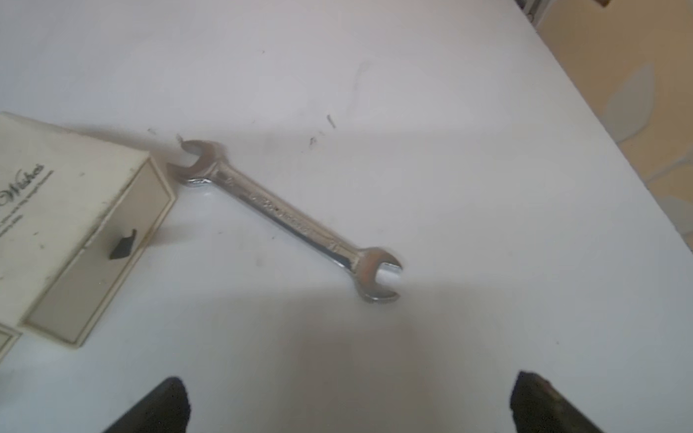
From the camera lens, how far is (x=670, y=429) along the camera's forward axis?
0.523 ft

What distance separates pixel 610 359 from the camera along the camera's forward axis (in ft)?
0.567

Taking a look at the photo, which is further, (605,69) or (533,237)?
(605,69)

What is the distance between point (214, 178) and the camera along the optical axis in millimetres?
186

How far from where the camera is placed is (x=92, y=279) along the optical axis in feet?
0.439

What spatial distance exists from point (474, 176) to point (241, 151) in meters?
0.154

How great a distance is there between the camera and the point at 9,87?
0.681ft

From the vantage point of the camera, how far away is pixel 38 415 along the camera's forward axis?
0.410 ft

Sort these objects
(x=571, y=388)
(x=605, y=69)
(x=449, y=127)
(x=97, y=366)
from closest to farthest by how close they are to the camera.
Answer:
(x=97, y=366)
(x=571, y=388)
(x=449, y=127)
(x=605, y=69)

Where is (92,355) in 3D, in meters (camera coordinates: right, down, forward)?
(-0.107, 0.054, 0.138)

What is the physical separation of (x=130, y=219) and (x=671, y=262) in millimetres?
312

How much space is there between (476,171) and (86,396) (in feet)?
0.775

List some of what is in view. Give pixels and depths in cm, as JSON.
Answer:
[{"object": "small silver open-ended spanner", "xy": [288, 220], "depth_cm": 18.2}]

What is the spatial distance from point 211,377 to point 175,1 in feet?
0.989

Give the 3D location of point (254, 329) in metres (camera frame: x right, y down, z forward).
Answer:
(-0.042, 0.048, 0.153)

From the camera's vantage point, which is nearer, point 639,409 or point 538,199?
point 639,409

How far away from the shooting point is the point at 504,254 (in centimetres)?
19.6

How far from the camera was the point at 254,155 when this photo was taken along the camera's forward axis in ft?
0.678
